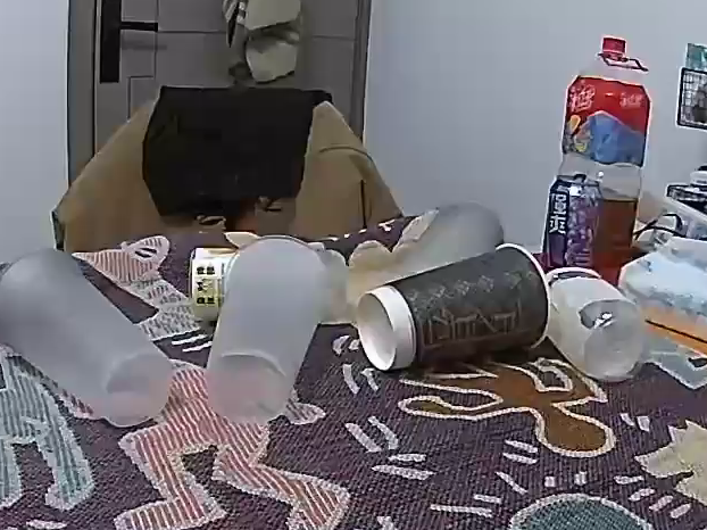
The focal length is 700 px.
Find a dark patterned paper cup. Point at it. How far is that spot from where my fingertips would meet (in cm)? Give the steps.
Where the fingertips would meet: at (365, 529), depth ≈ 13.1 cm
Dark patterned paper cup: at (477, 306), depth ≈ 52.5 cm
Ahead = object depth - fingertip depth = 52.5 - 13.1 = 39.4 cm
Right of the fingertips ≈ 8.4 cm
Down from the fingertips ≈ -6.5 cm
Total distance = sqrt(ahead^2 + right^2 + down^2) = sqrt(39.4^2 + 8.4^2 + (-6.5)^2) = 40.8 cm
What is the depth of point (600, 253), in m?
0.869
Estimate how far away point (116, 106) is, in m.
1.736
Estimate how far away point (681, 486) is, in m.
0.407
